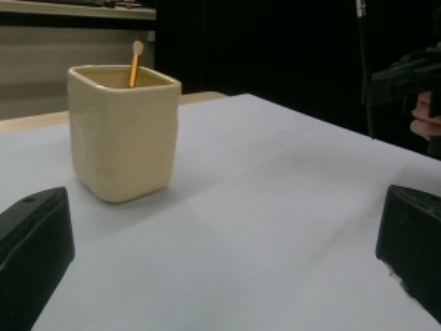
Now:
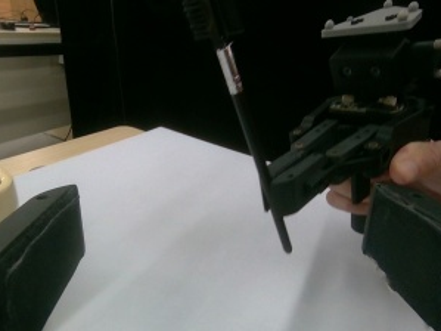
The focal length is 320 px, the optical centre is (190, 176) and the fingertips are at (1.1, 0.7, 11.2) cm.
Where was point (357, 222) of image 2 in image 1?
[436, 145]
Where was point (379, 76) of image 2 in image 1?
out of view
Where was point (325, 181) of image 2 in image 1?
[409, 86]
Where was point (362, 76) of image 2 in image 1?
out of view
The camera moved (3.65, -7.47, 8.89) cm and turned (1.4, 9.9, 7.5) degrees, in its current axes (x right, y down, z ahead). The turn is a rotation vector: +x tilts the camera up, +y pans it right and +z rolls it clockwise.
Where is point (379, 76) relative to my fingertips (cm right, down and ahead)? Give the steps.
Same point in image 1: out of view, so can't triangulate
Depth by eye ≈ 20.3 cm
Right of the camera = (x − centre x) × depth ÷ focal length = (379 − 190) × 20.3 ÷ 320 = 12.0 cm
Down from the camera = (y − centre y) × depth ÷ focal length = (76 − 176) × 20.3 ÷ 320 = -6.3 cm
From the fingertips = (right, down, depth) − fingertips = (12.0, -6.3, 20.3) − (1.1, 0.7, 11.2) = (10.9, -7.0, 9.1) cm
Between the fingers? no
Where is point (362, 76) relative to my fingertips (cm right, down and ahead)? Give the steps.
Same point in image 1: out of view, so can't triangulate
Depth by eye ≈ 21.1 cm
Right of the camera = (x − centre x) × depth ÷ focal length = (362 − 190) × 21.1 ÷ 320 = 11.3 cm
Down from the camera = (y − centre y) × depth ÷ focal length = (76 − 176) × 21.1 ÷ 320 = -6.6 cm
From the fingertips = (right, down, depth) − fingertips = (11.3, -6.6, 21.1) − (1.1, 0.7, 11.2) = (10.2, -7.3, 9.9) cm
Between the fingers? no
